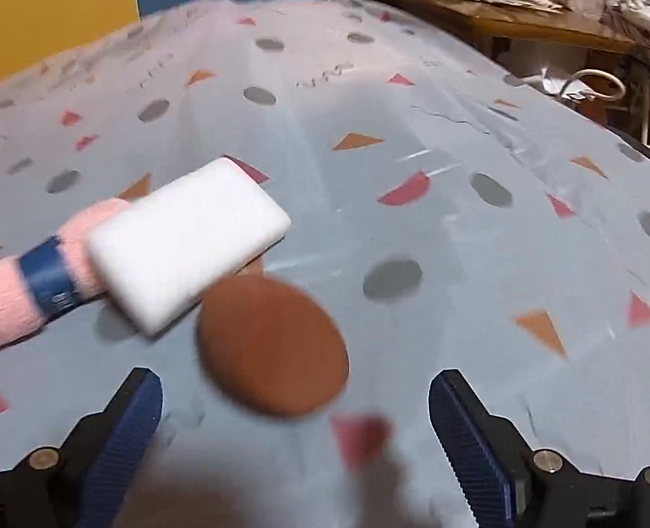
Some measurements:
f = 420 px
Is the spot at pixel (159,442) or the spot at pixel (513,161) the nearer one?
Answer: The spot at pixel (159,442)
Which is nearest the camera out of the spot at pixel (586,41) and the spot at pixel (261,54)?
Answer: The spot at pixel (261,54)
Please tell me the depth of the spot at pixel (435,523) as seen from the camera.
Answer: 13.2 centimetres
Which of the spot at pixel (175,408) or the spot at pixel (33,22) is the shorter distance from the camera?
Answer: The spot at pixel (175,408)
